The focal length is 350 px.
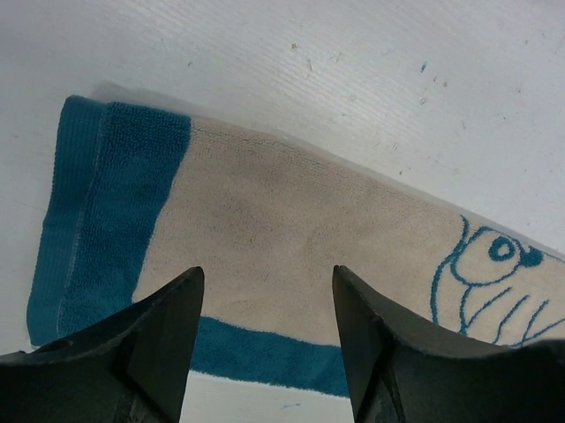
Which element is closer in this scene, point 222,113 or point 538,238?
point 222,113

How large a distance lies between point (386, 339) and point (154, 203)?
0.153 m

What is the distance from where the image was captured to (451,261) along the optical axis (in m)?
0.249

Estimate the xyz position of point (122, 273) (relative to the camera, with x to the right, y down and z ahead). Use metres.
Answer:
(-0.098, 0.035, 0.202)

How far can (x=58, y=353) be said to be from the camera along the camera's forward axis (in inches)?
2.53

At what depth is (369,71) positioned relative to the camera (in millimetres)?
194

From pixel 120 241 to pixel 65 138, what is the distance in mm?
61

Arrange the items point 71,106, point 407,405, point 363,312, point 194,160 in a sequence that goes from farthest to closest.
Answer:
point 194,160
point 71,106
point 363,312
point 407,405

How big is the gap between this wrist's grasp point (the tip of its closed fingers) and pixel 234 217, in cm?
7.2

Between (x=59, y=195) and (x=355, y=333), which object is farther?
(x=59, y=195)

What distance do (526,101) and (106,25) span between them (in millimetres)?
247

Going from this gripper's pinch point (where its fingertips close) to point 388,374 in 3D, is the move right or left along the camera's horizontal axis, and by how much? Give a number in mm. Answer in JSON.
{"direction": "right", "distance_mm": 30}

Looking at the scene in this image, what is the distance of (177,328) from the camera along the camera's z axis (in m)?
0.109

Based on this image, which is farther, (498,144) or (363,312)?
(498,144)

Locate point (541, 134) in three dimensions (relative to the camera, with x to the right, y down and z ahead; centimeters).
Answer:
(17.0, -5.4, 22.9)

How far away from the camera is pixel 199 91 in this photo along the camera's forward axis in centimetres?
18.2

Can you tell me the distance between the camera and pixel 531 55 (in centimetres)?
20.7

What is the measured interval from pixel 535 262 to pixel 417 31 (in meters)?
0.198

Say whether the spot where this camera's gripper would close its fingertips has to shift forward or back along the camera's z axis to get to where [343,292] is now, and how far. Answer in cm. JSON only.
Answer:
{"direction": "back", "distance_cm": 2.4}

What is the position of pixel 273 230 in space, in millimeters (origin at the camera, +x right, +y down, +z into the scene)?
(-10, 10, 219)

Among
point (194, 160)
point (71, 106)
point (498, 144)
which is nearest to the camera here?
point (71, 106)

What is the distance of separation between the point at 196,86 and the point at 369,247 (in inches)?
5.84

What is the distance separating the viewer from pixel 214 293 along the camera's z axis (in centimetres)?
22.7

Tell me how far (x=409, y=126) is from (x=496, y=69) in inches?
2.46

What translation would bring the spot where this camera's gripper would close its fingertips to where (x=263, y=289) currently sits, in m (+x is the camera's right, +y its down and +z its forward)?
(-0.009, 0.027, 0.086)

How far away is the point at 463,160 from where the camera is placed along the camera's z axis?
0.740 feet

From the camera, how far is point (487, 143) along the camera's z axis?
224 millimetres
